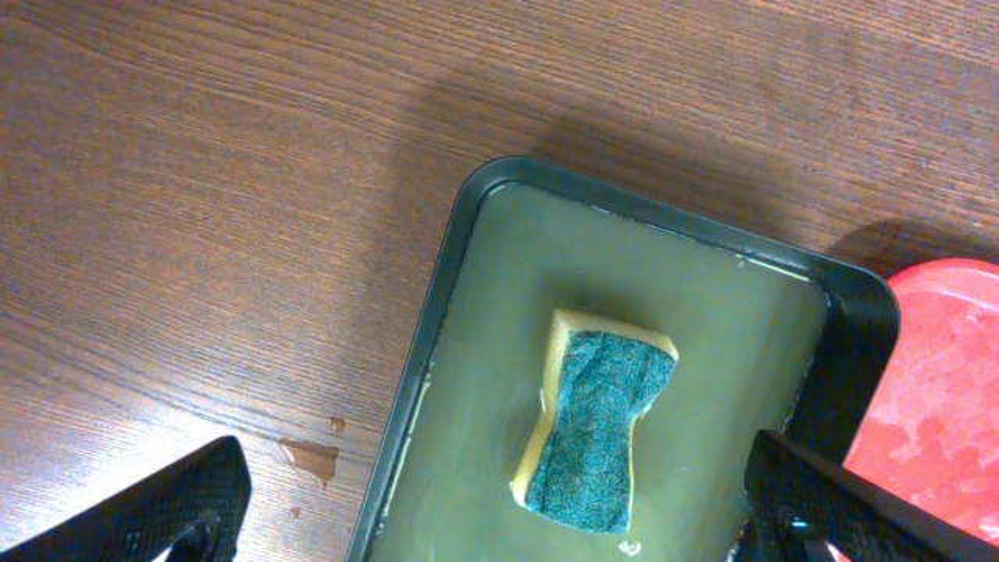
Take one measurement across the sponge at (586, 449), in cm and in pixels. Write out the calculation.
Real span ≈ 9.4 cm
Opposite edges: (567, 524), (619, 322)
Span in pixels = sqrt((619 - 567)^2 + (524 - 322)^2) = 209 px
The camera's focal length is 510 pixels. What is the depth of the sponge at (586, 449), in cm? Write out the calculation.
Depth = focal length * real span / span in pixels = 510 * 9.4 / 209 = 22.9 cm
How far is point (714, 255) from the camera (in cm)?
23.8
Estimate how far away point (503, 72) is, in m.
0.237
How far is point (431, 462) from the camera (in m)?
0.254
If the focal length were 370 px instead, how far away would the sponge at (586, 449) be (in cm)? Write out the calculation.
Depth = focal length * real span / span in pixels = 370 * 9.4 / 209 = 16.6 cm
